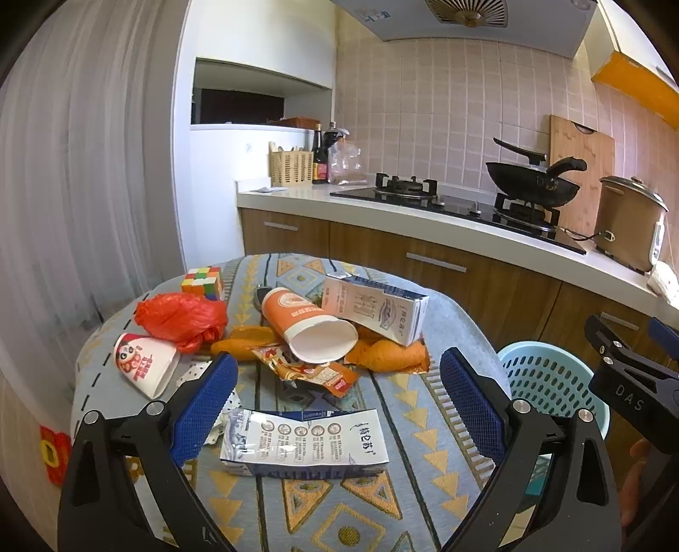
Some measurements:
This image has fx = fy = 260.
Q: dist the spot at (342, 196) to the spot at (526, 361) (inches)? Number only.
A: 24.6
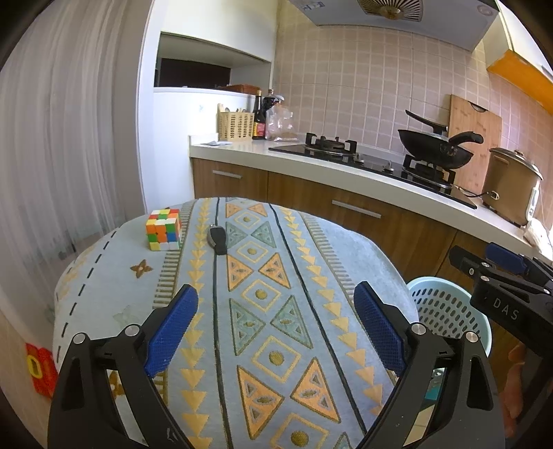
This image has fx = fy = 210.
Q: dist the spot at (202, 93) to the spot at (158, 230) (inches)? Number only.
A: 28.5
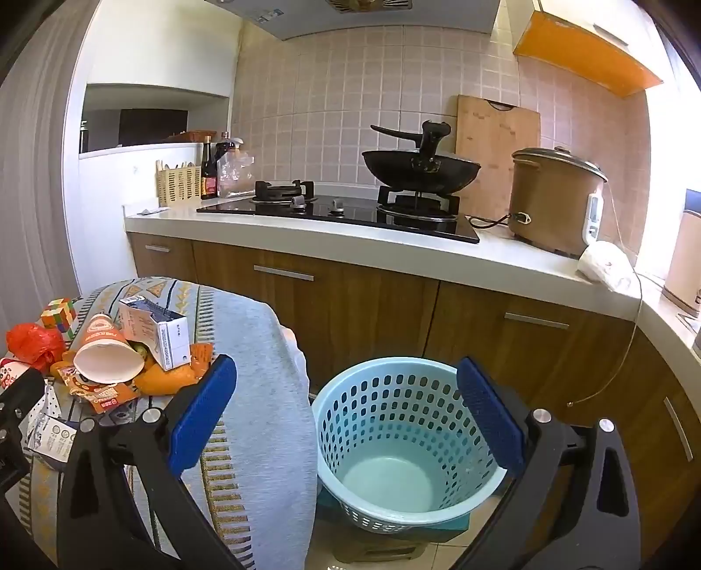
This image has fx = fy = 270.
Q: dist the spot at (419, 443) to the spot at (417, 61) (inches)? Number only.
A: 46.4
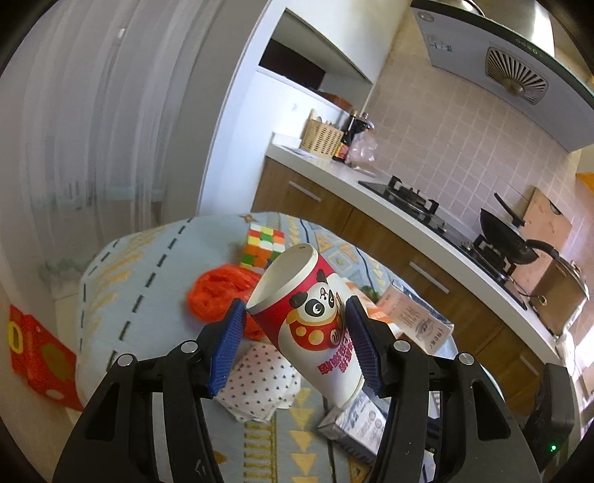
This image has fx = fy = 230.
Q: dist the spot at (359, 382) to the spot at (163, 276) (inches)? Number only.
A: 10.2
